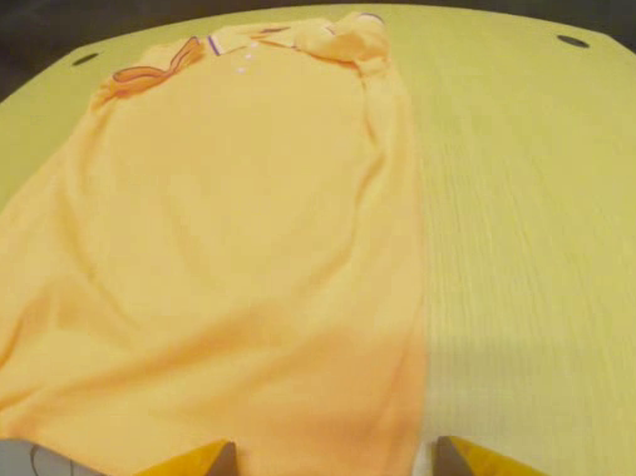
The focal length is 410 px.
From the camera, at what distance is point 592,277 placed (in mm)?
171

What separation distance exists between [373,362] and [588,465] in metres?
0.11

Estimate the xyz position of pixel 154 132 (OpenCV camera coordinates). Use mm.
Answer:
(-138, -105, 314)

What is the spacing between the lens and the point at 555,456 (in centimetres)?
11.4

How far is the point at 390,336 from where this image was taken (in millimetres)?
164

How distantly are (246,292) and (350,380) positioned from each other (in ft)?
0.22

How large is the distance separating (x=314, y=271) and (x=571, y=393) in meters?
0.14

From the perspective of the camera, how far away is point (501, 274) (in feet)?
0.59

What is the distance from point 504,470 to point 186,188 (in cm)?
24.4

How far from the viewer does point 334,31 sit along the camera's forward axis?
0.38 meters

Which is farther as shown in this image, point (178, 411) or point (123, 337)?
point (123, 337)

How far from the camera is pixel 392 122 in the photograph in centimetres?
28.6

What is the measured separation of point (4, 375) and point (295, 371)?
6.48 inches

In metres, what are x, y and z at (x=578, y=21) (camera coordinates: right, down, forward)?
(0.489, -0.495, 0.543)

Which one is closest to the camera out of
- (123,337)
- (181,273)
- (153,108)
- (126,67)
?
(123,337)

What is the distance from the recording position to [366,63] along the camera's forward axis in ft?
1.16

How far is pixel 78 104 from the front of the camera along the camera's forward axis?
16.10 inches

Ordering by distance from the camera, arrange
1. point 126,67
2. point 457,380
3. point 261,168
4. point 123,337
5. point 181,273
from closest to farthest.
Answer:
point 457,380
point 123,337
point 181,273
point 261,168
point 126,67

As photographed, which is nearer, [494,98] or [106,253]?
[106,253]

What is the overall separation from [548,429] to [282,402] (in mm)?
110

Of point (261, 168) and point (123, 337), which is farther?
point (261, 168)

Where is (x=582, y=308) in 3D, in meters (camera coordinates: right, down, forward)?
(0.127, 0.035, 0.160)

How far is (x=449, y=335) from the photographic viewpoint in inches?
6.34
